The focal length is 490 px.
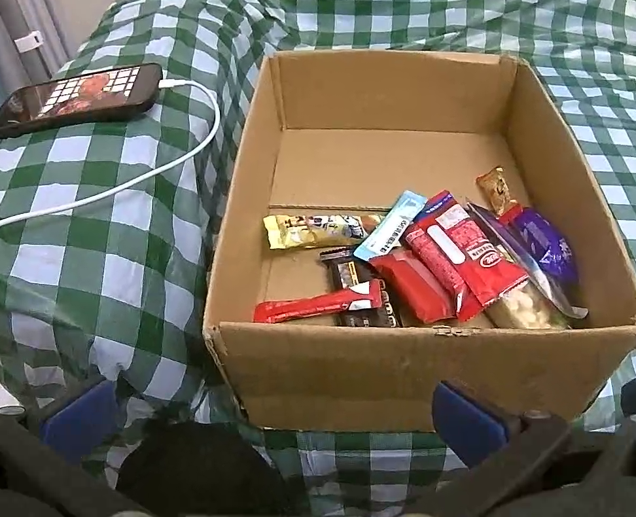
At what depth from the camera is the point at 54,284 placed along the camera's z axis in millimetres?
270

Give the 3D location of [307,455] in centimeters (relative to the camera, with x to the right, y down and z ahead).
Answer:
(-0.6, 16.0, 37.3)

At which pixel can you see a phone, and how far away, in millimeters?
(82, 99), 374 millimeters

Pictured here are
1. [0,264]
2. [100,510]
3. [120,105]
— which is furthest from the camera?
[120,105]

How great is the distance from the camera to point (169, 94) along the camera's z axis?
428 millimetres

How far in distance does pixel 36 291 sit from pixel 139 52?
0.302 m

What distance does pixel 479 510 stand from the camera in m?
0.063

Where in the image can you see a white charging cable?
(95, 198)

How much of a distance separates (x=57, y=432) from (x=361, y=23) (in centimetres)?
76.5

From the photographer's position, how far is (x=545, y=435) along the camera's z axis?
0.085 metres

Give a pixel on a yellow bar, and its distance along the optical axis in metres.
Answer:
[317,230], 0.417 metres

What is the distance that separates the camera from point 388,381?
0.983 ft

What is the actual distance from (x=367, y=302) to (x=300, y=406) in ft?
0.307

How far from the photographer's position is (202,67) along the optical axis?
485mm

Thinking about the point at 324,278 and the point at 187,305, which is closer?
the point at 187,305

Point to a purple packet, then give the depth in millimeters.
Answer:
(549, 247), 369 millimeters

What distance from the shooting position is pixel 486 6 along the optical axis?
2.143 feet

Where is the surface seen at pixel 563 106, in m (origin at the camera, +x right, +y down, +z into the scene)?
(0.358, -0.218, 0.616)

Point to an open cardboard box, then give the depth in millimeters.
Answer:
[396,371], 290 millimeters

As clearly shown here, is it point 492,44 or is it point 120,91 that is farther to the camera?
point 492,44

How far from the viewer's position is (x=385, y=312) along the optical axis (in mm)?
372

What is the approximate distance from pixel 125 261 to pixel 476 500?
0.953 ft
